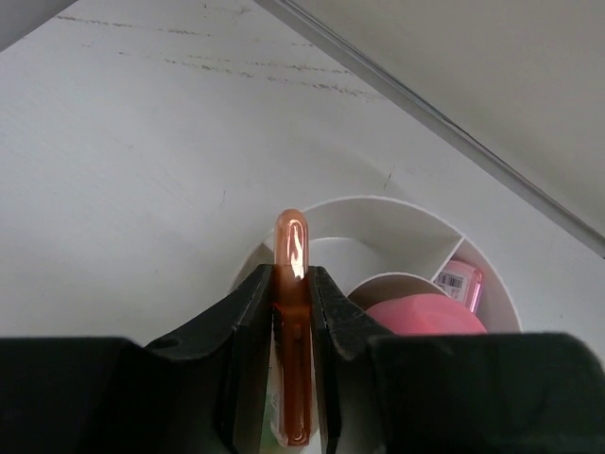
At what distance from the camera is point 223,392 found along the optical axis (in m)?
0.072

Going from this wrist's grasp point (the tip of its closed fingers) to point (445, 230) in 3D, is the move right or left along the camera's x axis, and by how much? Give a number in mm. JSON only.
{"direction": "right", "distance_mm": 79}

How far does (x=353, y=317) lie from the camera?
0.090m

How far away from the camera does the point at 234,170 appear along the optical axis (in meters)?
0.282

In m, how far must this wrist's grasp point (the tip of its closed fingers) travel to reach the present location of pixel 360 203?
0.066

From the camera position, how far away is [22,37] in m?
0.293

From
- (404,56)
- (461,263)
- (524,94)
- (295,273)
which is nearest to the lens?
(295,273)

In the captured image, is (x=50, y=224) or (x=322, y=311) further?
(x=50, y=224)

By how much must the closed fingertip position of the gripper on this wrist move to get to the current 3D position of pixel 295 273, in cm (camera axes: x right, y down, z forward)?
(0.2, -0.1, -0.9)

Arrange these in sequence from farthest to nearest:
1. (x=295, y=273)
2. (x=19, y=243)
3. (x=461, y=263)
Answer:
1. (x=19, y=243)
2. (x=461, y=263)
3. (x=295, y=273)

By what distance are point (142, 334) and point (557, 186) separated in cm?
36.4

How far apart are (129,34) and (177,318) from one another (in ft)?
0.771

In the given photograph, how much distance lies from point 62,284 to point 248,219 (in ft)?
0.422

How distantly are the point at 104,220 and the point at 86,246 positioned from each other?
0.021 meters

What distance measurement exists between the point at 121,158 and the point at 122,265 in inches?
3.17

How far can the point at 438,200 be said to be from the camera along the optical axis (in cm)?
30.5

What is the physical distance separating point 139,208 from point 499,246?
28.2 cm

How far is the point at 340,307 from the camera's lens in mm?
97

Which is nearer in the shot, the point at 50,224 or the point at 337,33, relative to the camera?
the point at 50,224

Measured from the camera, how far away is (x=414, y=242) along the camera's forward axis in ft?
0.676

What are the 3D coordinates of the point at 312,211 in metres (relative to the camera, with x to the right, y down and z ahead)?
(0.004, -0.011, 0.193)

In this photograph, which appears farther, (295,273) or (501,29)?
(501,29)

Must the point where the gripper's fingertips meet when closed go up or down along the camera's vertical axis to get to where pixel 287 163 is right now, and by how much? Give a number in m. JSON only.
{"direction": "up", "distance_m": 0.071}

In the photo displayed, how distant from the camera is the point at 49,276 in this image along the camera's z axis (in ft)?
0.787

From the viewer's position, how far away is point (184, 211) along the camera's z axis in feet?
0.876

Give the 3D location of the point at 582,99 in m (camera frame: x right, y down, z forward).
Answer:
(0.201, -0.096, 0.265)

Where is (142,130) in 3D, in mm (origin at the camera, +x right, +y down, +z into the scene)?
(-124, -78, 280)
